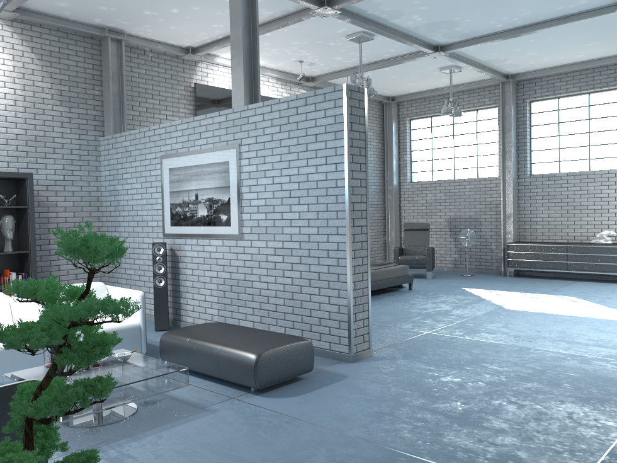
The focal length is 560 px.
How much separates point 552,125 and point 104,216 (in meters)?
8.49

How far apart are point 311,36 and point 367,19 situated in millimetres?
1075

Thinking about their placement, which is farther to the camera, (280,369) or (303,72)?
(303,72)

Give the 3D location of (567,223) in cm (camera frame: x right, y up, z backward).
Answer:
(496, 14, -1068)

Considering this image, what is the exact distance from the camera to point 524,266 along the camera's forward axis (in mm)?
10759

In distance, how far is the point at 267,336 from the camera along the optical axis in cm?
464

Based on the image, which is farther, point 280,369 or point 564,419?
point 280,369

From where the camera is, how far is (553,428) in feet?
11.3

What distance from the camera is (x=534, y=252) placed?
10.6 metres

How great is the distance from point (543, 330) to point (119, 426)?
461 centimetres

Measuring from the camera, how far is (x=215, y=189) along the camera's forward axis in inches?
245

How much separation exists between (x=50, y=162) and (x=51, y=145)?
0.76 ft

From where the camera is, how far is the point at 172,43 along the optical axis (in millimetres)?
8589

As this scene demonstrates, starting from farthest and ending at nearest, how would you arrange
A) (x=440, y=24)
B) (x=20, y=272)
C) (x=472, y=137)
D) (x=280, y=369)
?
(x=472, y=137) > (x=440, y=24) > (x=20, y=272) > (x=280, y=369)

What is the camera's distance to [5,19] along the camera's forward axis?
7.01 metres

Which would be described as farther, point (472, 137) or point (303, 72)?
point (472, 137)

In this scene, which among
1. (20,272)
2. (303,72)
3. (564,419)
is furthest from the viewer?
(303,72)

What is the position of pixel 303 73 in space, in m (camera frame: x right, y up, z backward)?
(-0.08, 2.77, -9.80)

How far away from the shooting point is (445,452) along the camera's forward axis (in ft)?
10.3

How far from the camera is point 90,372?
3.84 meters

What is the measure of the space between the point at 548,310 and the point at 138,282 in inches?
214

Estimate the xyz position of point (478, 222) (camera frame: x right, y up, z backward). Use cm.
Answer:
(363, 20, -1190)

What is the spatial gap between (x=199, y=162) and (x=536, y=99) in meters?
7.68
